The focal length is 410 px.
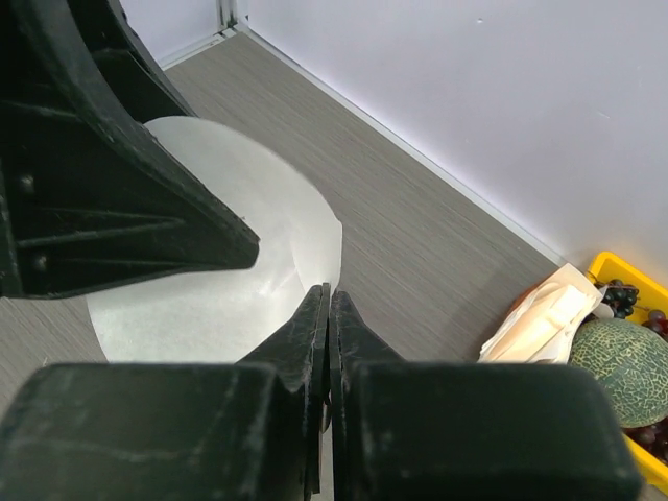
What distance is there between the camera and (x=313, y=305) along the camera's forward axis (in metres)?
0.124

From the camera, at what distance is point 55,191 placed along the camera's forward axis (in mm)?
118

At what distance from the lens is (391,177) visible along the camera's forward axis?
2.233ft

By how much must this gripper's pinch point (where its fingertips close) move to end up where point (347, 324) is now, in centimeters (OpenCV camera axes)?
(0.6, 0.1, -4.4)

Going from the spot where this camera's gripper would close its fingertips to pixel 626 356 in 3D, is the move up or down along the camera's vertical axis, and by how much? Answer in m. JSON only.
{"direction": "down", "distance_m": 0.095}

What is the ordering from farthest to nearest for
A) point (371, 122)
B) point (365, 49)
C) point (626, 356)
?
point (371, 122) > point (365, 49) > point (626, 356)

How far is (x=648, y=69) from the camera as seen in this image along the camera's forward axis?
17.40 inches

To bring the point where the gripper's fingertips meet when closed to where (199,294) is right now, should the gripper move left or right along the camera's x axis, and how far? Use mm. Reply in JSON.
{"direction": "left", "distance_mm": 54}

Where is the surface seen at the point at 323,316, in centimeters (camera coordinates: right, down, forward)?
(-0.3, 1.8, 11.3)

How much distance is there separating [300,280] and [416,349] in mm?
414

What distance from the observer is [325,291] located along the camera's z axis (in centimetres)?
14.0

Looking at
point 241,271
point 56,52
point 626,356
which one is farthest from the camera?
point 626,356

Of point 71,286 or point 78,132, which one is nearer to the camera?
point 78,132

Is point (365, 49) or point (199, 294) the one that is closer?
point (199, 294)

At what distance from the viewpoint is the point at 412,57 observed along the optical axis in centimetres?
62.2

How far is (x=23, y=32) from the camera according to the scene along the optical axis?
84 millimetres

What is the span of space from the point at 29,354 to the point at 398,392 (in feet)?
1.912

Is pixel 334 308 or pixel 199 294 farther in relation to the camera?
pixel 199 294

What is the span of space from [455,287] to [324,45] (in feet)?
1.568

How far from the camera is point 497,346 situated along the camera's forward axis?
0.485 m

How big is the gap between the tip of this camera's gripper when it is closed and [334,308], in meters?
0.029

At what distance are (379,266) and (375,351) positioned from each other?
20.19 inches

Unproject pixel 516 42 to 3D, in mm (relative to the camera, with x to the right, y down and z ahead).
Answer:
(228, -263, 512)

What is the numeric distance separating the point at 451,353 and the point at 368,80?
47.1 cm

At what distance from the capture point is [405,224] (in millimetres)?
639

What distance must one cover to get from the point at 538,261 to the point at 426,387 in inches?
27.03

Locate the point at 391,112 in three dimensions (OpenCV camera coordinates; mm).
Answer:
(99, -242, 717)
